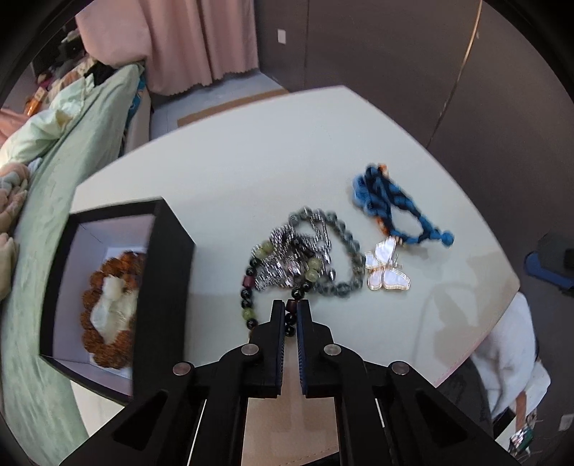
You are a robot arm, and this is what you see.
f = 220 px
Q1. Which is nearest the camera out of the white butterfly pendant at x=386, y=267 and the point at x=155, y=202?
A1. The point at x=155, y=202

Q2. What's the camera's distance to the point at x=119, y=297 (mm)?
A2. 126 millimeters

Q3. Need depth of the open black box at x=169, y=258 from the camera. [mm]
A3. 118 millimeters

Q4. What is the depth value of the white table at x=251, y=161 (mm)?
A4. 198 millimeters

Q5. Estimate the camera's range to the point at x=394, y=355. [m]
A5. 0.121 meters

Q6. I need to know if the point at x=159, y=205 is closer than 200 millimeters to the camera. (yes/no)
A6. Yes

